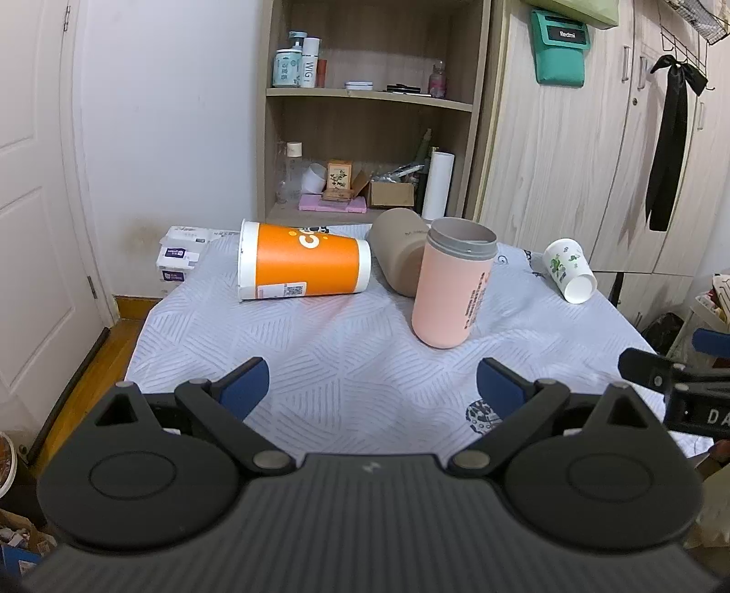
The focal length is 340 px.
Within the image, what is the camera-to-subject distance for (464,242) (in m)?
0.254

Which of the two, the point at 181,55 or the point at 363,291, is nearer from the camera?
the point at 363,291

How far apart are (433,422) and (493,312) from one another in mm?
178

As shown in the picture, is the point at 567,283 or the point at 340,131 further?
the point at 340,131

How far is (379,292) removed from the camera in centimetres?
38.1

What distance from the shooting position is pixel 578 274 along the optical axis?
0.391m

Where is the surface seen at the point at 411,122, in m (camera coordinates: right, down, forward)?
(0.126, -0.474, 0.928)

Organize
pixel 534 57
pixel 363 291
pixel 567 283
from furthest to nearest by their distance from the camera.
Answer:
pixel 534 57 > pixel 567 283 > pixel 363 291

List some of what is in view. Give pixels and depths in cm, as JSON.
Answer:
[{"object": "upright pink tumbler", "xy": [450, 285], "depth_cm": 27.3}]

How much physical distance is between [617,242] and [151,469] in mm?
1081

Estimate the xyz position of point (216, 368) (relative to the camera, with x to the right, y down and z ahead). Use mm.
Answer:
(-124, 71, 252)

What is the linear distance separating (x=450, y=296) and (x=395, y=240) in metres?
0.114

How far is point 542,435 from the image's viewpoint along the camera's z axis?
0.070m

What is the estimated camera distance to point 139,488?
0.140 feet

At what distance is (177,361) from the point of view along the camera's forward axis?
0.250m

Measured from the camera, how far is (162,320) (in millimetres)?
285

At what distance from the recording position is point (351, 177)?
985 millimetres

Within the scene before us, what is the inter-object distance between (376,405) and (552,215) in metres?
0.716
